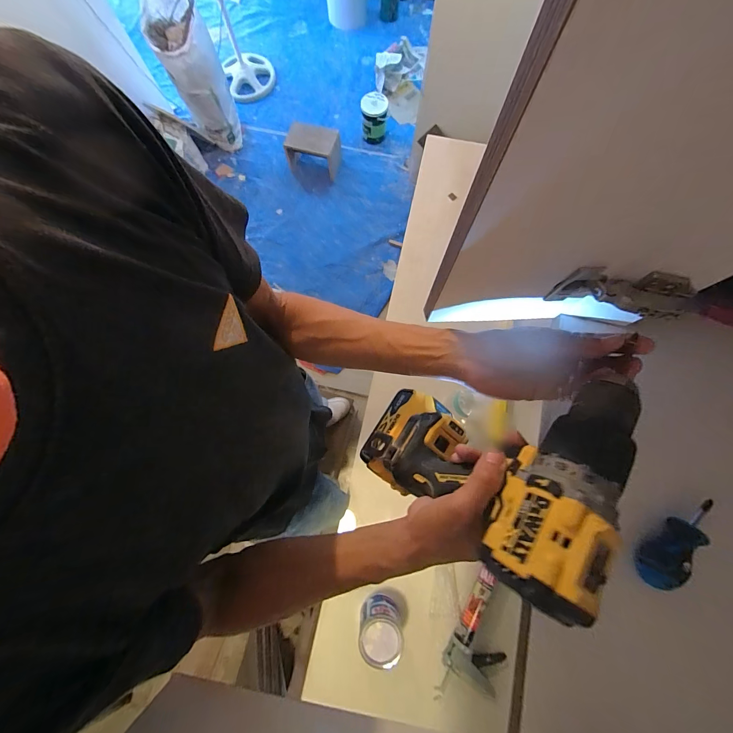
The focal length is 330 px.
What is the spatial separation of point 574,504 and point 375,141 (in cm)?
273.4

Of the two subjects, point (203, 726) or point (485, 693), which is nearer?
point (203, 726)

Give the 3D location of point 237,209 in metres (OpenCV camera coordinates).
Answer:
(-0.126, -0.153, 0.320)

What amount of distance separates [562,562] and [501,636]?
0.936 meters

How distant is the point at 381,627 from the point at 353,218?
7.079ft

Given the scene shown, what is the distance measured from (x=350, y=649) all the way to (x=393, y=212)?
87.77 inches

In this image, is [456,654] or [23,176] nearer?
[23,176]

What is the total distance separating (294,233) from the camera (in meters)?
2.147

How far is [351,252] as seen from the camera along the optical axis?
6.952 ft

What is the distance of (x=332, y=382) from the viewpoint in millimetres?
1946

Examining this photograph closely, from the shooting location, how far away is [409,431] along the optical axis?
1.205 feet

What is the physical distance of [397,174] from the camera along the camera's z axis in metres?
2.237

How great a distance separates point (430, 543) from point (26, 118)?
35.1cm

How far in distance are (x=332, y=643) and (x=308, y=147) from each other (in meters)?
2.572

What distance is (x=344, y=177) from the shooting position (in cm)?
224.7

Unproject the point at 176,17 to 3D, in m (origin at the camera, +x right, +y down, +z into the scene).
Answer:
(-1.065, -1.956, 1.832)

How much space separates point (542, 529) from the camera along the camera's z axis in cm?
20.8

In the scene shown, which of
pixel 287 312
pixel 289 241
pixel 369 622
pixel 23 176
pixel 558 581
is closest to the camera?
pixel 23 176

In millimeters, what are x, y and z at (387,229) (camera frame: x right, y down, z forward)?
(134, -896, 2130)

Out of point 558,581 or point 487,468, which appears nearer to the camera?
point 558,581

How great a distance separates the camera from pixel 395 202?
85.48 inches

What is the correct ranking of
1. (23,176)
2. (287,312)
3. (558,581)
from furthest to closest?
(287,312)
(558,581)
(23,176)

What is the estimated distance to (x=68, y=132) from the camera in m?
0.156
